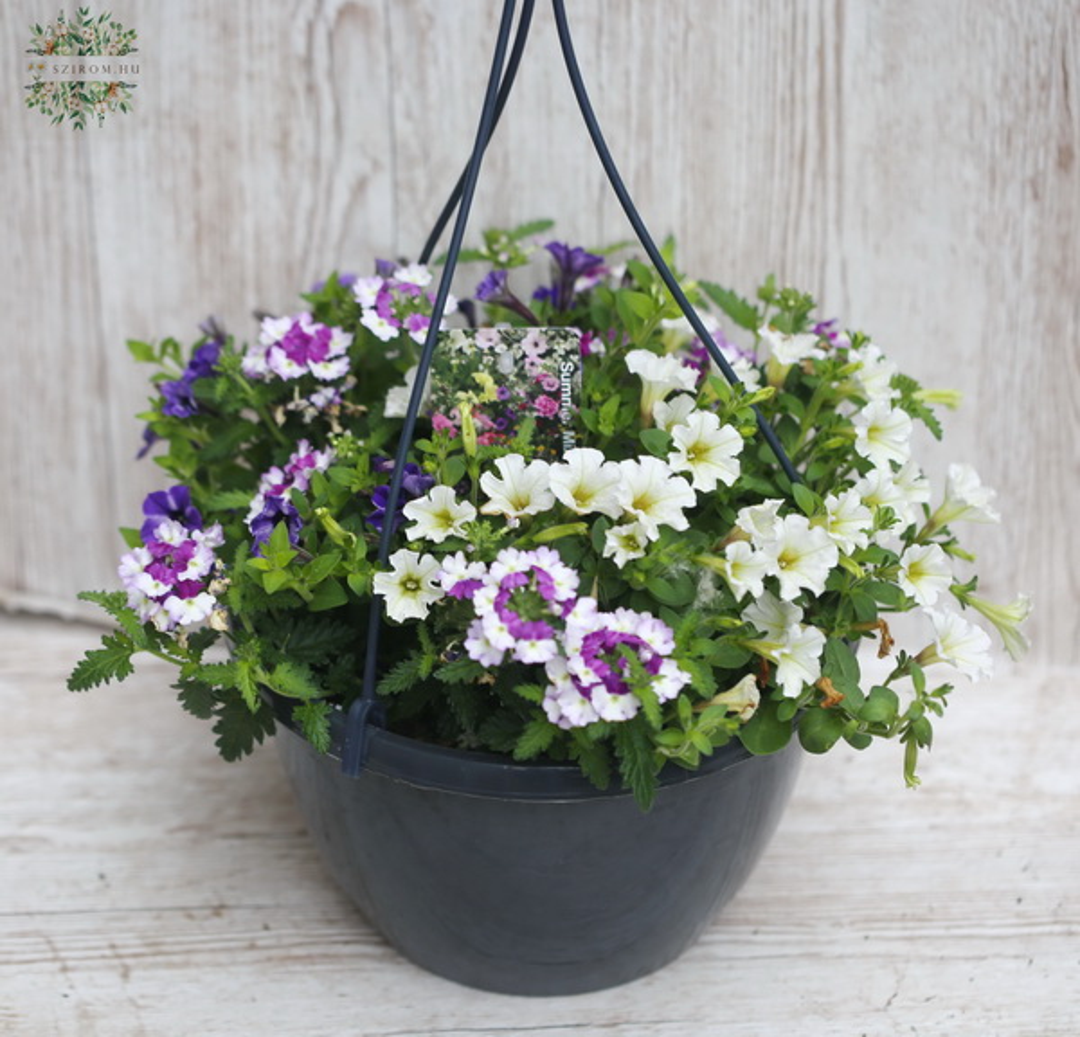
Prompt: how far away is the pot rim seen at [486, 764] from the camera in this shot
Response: Depth: 77.4 cm.

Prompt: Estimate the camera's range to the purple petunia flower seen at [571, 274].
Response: 98.3 cm.

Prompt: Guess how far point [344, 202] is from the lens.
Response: Close to 107.7 cm.

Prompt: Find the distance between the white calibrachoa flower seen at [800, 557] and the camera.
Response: Its depth is about 78.1 cm.

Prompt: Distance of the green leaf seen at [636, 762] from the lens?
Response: I'd say 75.2 cm.

